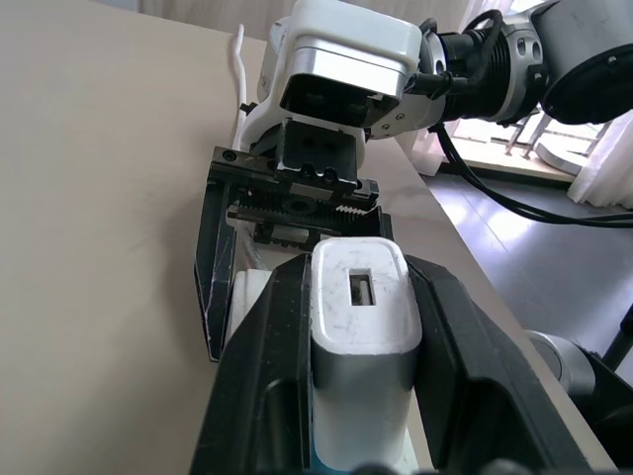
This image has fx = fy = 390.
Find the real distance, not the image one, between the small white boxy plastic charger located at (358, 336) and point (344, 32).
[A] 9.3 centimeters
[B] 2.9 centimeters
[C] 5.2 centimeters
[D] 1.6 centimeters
A
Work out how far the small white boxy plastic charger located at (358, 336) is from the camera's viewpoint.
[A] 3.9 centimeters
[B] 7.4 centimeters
B
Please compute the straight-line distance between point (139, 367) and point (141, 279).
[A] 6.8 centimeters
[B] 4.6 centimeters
B
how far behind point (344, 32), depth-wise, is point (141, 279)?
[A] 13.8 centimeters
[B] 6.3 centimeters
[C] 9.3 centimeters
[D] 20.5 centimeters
B
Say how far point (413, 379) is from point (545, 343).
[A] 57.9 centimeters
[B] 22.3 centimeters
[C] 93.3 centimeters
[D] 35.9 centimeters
D
